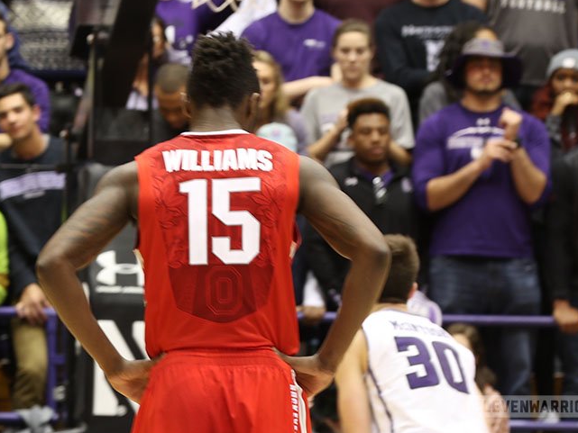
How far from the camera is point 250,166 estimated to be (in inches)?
348

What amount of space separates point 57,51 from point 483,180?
21.9ft

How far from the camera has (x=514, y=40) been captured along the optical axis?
2116 cm

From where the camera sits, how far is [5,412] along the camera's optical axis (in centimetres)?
1776

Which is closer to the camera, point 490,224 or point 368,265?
point 368,265

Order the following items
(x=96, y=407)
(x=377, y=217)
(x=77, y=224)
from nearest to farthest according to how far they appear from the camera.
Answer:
(x=77, y=224)
(x=96, y=407)
(x=377, y=217)

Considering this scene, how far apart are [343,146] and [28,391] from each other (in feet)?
10.1

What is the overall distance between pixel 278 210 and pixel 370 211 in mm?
9253

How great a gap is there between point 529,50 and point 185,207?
12580mm

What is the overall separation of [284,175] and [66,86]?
15.3 meters

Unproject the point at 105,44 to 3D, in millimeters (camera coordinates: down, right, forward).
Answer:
(-1007, -1070, 15457)

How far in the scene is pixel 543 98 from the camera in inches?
799

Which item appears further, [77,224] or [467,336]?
[467,336]

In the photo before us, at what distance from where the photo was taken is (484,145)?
18.4m

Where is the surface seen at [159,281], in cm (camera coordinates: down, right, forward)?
(22, -44, 889)

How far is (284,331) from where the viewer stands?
29.5 ft

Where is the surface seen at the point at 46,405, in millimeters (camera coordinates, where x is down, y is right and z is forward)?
(1292, -1654, 18030)

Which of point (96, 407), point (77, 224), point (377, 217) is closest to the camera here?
point (77, 224)

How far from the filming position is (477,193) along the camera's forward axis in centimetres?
1837

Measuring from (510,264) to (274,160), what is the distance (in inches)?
373

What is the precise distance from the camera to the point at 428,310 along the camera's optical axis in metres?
15.9

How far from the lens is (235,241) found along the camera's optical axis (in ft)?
28.7

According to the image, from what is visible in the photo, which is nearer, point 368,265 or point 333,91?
point 368,265
